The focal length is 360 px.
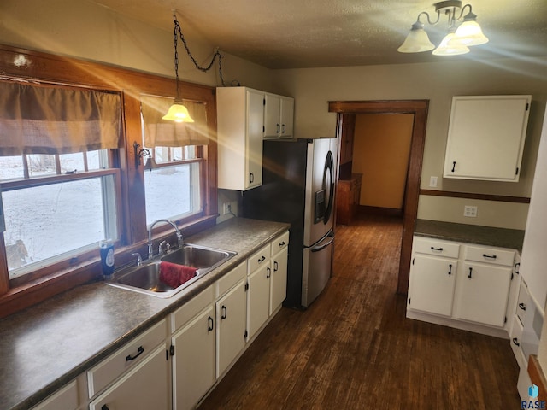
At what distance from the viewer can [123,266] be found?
7.41ft

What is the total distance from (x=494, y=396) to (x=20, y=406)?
2711 millimetres

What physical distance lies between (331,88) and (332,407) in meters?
2.98

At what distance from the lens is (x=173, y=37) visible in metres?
2.53

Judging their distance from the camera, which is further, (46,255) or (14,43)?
(46,255)

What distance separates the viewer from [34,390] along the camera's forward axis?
1210 millimetres

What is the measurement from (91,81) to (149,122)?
450mm

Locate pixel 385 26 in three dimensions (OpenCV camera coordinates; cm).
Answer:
(72, -114, 230)

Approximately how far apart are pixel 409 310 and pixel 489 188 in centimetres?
136

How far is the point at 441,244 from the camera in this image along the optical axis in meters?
3.12

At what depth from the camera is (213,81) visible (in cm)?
301

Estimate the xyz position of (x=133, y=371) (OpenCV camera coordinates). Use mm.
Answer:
(-636, 756, 1634)

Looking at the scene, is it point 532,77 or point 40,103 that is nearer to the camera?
point 40,103

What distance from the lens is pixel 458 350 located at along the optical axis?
9.61 ft

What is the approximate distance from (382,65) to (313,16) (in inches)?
65.8

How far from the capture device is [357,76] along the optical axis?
3688 millimetres

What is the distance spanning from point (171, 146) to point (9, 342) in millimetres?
1494

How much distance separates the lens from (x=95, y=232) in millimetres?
2195

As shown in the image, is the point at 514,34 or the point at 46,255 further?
the point at 514,34

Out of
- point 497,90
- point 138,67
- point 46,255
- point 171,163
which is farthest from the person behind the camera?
point 497,90

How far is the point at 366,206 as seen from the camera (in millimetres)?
7496

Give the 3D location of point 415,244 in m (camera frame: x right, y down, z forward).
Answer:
(1.27, 0.36, 3.21)

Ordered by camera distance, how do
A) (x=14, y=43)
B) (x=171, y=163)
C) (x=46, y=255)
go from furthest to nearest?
1. (x=171, y=163)
2. (x=46, y=255)
3. (x=14, y=43)
